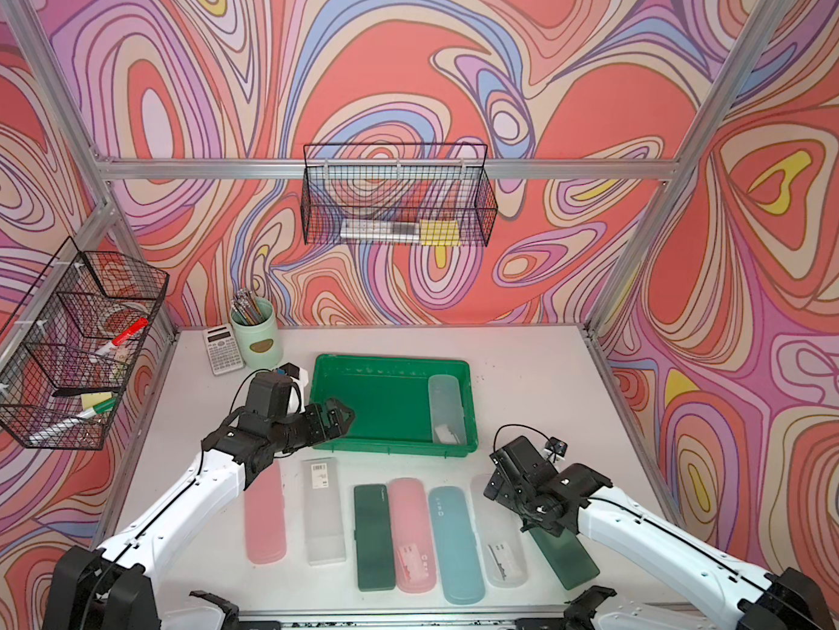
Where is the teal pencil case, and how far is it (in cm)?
(459, 567), 82.2 cm
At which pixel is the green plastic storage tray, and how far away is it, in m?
(388, 396), 1.102 m
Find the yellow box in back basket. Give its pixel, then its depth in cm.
(448, 231), 92.9 cm
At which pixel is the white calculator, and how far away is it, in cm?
(223, 353), 115.5 cm
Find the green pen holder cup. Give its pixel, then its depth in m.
(252, 320), 1.067 m
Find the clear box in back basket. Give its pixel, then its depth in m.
(355, 230), 0.833 m
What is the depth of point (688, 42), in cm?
76.7
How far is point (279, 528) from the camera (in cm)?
88.5
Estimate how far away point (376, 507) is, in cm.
88.9
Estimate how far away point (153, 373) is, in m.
1.185
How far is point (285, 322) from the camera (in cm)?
125.5
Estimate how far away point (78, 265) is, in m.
0.823
